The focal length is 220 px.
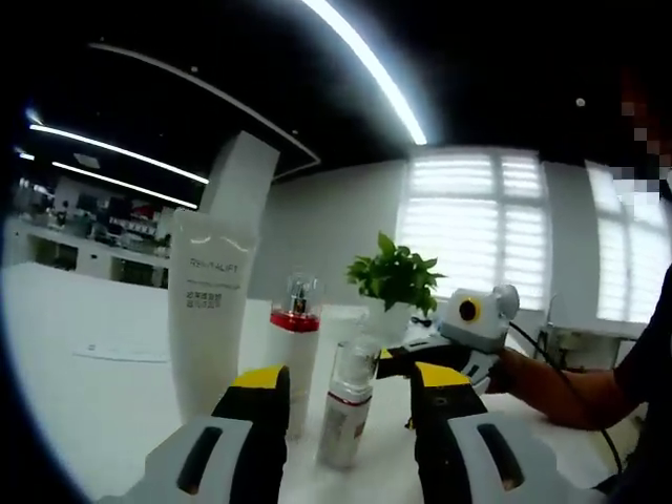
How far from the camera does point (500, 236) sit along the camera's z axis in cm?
188.8

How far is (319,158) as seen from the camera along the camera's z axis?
307.7cm

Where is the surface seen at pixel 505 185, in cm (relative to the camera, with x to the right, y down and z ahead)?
(175.8, -87.7, 189.9)

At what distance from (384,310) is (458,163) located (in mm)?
2363

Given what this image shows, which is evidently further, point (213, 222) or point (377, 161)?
point (377, 161)

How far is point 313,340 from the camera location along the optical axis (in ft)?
0.62

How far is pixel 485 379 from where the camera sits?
6.74 inches

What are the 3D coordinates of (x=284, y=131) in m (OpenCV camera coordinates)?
(-0.808, -1.710, 2.433)

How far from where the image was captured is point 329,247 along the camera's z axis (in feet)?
9.87

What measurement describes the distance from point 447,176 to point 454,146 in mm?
479

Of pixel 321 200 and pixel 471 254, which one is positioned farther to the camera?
pixel 321 200

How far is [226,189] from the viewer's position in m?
2.34

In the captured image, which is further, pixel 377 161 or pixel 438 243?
pixel 377 161

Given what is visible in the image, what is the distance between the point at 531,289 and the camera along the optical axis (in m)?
1.61

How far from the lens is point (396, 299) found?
0.80 metres

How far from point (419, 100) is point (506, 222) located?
5.255 feet

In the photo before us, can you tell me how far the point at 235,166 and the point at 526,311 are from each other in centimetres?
362.7

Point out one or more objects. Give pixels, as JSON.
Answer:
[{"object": "white table", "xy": [95, 408]}]
